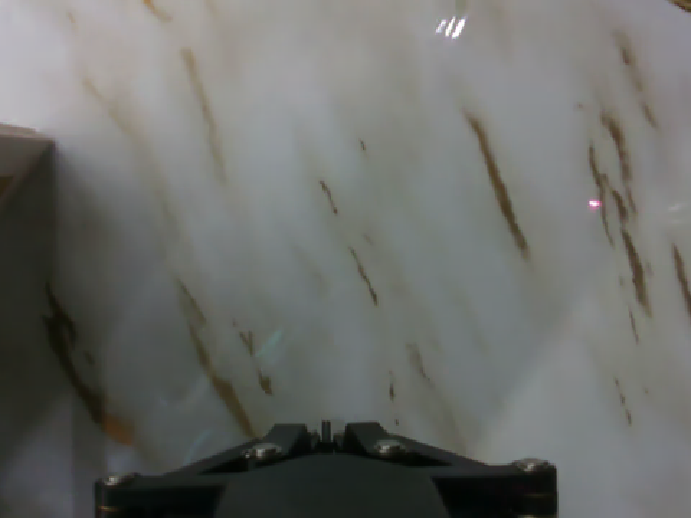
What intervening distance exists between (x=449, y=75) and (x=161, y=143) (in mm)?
178

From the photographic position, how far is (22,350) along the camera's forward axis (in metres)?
0.394

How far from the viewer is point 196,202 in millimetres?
392

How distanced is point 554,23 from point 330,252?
0.190 m

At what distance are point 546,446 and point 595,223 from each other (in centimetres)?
13.4

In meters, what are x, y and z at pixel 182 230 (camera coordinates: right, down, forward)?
(-0.099, -0.017, 0.392)

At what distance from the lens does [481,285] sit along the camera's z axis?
1.270 feet

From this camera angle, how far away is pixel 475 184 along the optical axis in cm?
38.8

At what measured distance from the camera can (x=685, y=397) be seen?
0.383 m

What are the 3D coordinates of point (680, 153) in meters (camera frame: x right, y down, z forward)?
(0.196, -0.062, 0.385)

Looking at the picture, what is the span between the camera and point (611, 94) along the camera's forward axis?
38.6 centimetres

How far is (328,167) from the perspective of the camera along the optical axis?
1.280 ft

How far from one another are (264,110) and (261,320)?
127mm

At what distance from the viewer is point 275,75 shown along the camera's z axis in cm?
39.2

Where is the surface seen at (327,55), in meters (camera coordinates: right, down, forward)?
(-0.011, -0.123, 0.391)

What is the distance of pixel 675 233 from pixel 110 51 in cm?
35.5

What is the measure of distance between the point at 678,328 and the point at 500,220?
0.395ft

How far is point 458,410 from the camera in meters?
0.387
